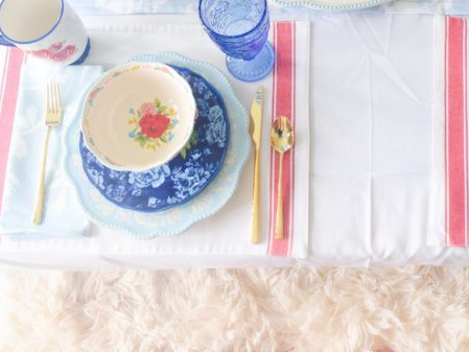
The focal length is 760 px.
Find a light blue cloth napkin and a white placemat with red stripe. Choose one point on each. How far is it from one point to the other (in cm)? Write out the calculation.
Light blue cloth napkin: pixel (32, 154), depth ≈ 112.5 cm
White placemat with red stripe: pixel (234, 210), depth ≈ 110.2 cm
Difference in the image plane ≈ 31.1 cm
Depth difference = 112.5 − 110.2 = 2.3 cm
Total distance = √(difference in the image plane² + depth difference²) = √(31.1² + 2.3²) = 31.2 cm
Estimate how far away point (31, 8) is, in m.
1.16
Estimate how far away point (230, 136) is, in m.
1.12
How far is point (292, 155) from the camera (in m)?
1.13
